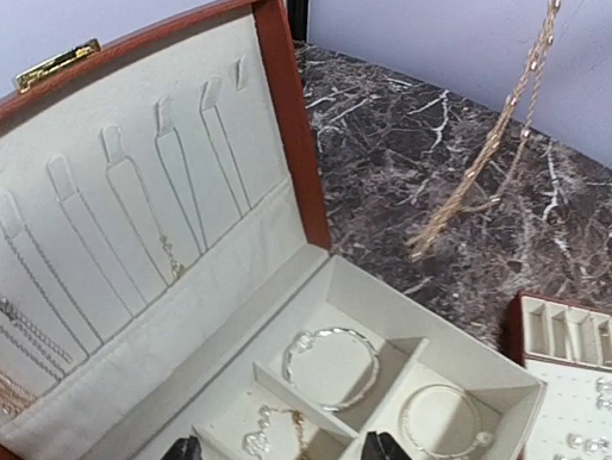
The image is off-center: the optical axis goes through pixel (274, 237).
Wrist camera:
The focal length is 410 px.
hey, could you tell me where the gold clasp is compared to the gripper's fingertips? i'd like x, y, z in cm, with the camera's axes being x right, y down, z forward.
=> (-7.5, -11.0, 2.0)
